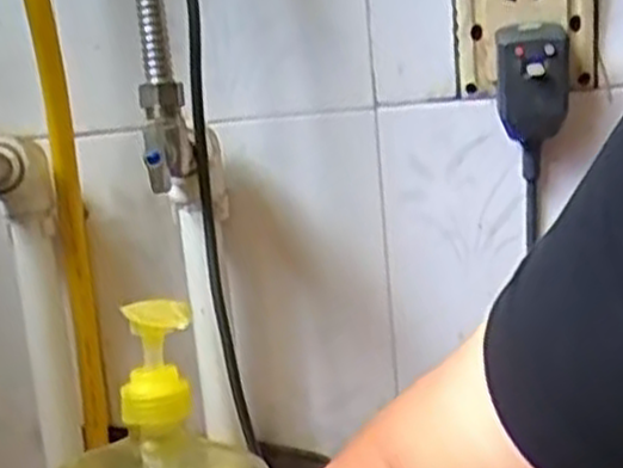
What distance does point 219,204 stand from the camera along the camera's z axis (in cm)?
58.7

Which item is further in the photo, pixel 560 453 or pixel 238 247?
pixel 238 247

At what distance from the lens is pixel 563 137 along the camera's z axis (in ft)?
1.95

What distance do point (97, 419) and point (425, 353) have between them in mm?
224

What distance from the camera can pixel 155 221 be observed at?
0.63 m

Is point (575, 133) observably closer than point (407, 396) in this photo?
No

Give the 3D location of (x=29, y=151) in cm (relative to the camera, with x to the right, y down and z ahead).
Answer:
(-16.7, -4.9, 56.8)

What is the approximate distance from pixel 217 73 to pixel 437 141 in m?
0.14

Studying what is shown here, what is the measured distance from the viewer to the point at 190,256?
0.59 m

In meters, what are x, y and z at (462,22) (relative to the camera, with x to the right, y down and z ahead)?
(0.093, -0.131, 0.590)

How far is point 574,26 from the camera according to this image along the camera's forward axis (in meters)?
0.58

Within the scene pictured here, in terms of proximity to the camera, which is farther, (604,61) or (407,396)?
(604,61)

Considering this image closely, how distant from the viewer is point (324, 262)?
0.64 m

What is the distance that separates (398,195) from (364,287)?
7.1 centimetres

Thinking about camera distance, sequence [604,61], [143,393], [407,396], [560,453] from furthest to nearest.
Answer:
[604,61] → [143,393] → [407,396] → [560,453]

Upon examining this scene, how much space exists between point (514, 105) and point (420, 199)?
91 mm

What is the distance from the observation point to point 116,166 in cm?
63.8

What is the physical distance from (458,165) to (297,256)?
4.79 inches

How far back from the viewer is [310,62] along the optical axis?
624mm

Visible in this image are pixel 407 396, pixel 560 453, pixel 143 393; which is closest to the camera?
pixel 560 453

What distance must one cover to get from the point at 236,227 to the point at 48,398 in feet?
0.60

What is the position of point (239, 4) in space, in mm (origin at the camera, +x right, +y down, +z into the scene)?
(-45, -142, 593)

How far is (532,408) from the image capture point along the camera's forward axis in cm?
30.0
